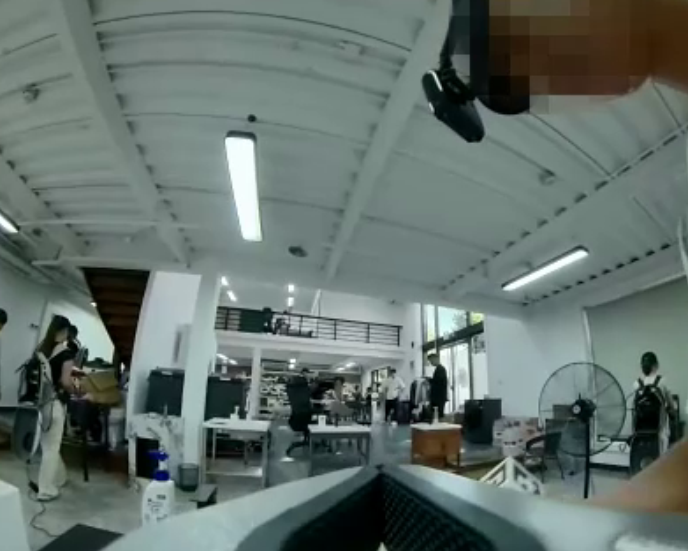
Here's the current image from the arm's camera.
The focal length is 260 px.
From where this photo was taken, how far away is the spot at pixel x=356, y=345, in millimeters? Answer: 4735 mm
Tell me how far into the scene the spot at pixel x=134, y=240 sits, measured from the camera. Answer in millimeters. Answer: 3234 mm
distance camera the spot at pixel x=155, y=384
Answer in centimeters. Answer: 280.7 cm
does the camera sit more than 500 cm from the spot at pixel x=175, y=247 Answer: No
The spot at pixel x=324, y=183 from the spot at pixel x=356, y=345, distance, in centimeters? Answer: 317.9 cm
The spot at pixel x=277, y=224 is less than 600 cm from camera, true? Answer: Yes
